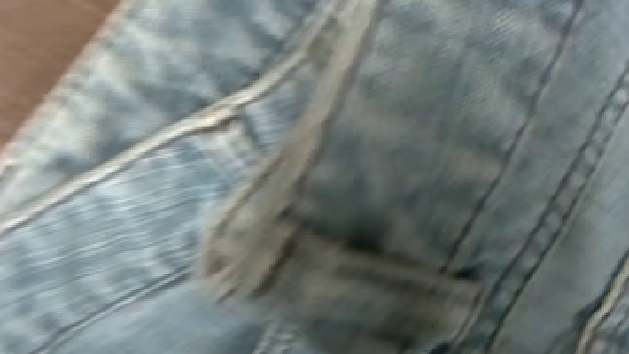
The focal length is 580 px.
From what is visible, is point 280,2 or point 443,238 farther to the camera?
point 443,238

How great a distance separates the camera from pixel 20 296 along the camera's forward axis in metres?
0.171

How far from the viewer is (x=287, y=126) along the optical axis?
166 mm

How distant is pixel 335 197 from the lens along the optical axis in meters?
0.170

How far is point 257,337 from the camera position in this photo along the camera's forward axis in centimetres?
18.1

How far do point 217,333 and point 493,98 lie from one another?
0.363ft

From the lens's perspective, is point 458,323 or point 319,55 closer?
point 319,55

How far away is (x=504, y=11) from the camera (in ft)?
0.527

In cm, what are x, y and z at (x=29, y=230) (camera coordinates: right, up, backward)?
(-8.3, -1.6, -16.6)

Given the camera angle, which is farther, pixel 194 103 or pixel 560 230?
pixel 560 230

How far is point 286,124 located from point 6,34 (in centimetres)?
7.6

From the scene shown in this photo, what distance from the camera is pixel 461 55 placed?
16.3 centimetres

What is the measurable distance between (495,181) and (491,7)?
0.050 meters

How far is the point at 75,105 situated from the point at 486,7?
0.377 feet

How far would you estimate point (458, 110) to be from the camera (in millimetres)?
167

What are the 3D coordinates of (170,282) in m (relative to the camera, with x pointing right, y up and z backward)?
(-0.044, -0.032, -0.175)

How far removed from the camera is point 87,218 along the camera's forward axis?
0.167 metres

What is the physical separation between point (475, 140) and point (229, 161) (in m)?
0.072

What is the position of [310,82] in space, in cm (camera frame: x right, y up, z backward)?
(-0.1, 2.6, -16.3)

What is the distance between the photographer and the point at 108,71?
0.155 m

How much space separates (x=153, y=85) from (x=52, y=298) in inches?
2.87
